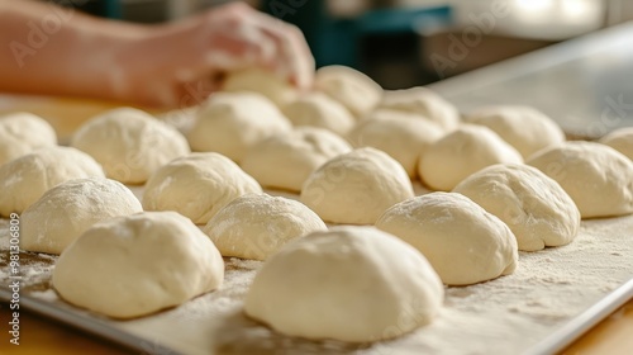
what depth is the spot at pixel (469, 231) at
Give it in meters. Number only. 0.610
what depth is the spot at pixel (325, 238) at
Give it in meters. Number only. 0.552
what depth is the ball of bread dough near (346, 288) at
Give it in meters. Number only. 0.528
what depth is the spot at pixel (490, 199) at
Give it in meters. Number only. 0.673
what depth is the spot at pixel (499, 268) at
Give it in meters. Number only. 0.604
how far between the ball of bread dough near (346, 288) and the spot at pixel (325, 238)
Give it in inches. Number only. 1.3
